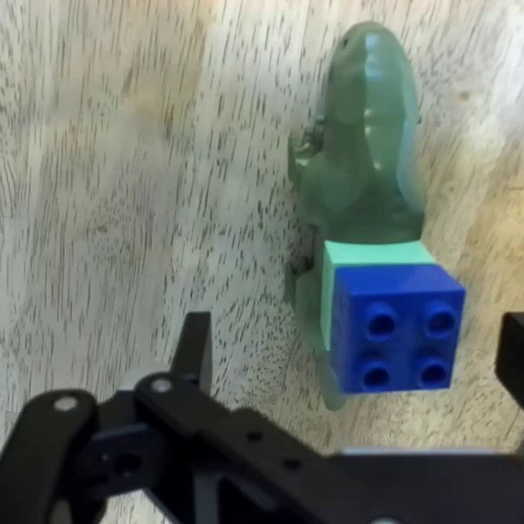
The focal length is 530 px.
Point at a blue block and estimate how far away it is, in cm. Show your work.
Location: (397, 303)
Edges: (395, 265), (399, 390)
Span in the image = √((399 − 395)² + (390 − 265)²) = 125 px
Actual span ≈ 3.6 cm
Depth = focal length × actual span ÷ span in the image = 530 × 3.6 ÷ 125 = 15.3 cm
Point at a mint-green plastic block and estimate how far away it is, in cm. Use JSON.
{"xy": [346, 255], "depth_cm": 17.0}
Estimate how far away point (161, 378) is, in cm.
11.6
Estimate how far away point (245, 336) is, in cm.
25.0
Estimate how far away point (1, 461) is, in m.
0.09
